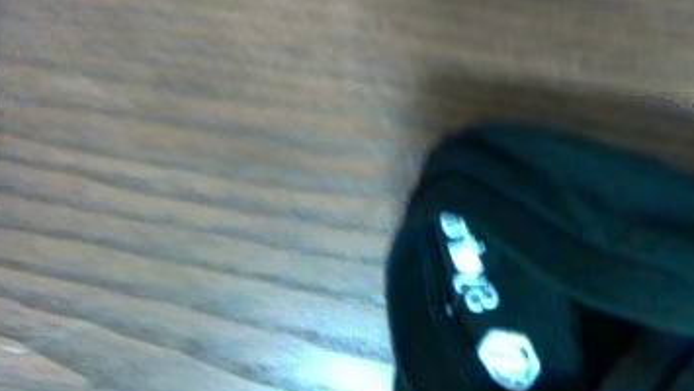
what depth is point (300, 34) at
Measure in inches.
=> 7.5in.
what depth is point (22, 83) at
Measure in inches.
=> 8.2in.
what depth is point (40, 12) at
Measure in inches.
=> 8.1in.
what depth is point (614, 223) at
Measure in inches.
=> 6.7in.
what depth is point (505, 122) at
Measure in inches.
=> 7.1in.
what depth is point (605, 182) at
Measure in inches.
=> 6.7in.
